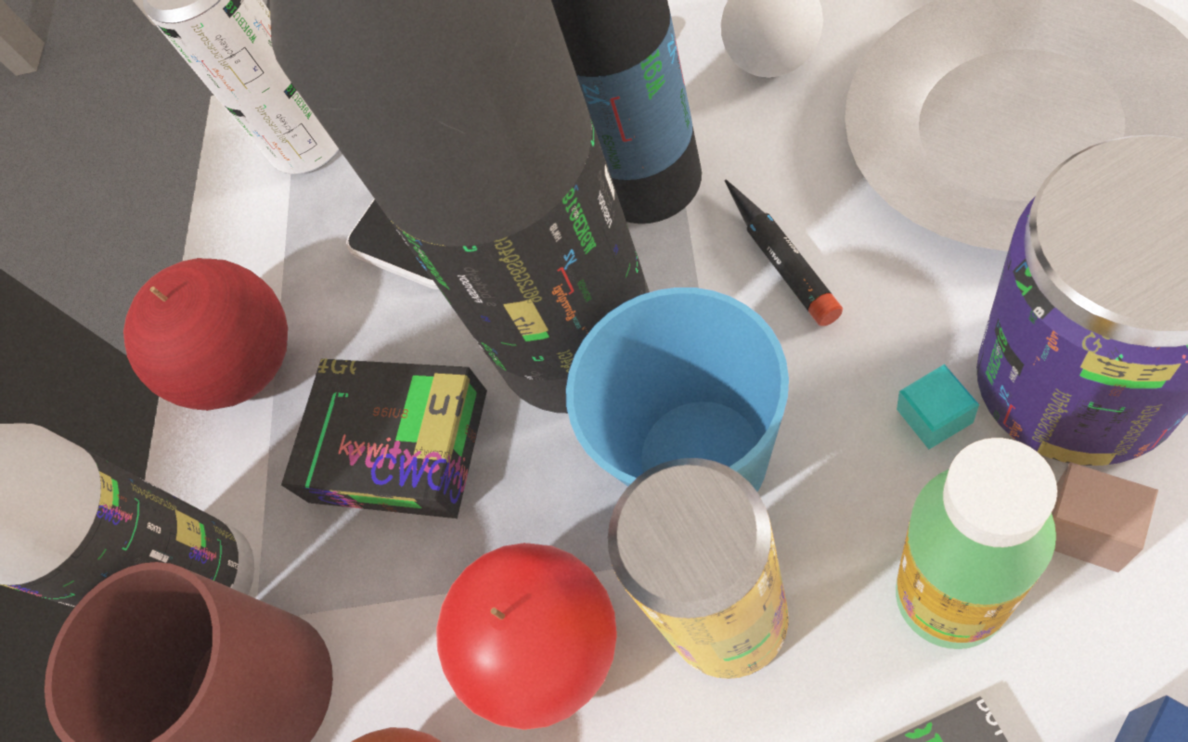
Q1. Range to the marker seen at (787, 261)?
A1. About 47.7 centimetres

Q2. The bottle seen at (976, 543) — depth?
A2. About 29.3 centimetres

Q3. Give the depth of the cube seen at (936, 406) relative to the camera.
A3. About 41.8 centimetres

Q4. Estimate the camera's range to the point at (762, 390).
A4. About 41.5 centimetres

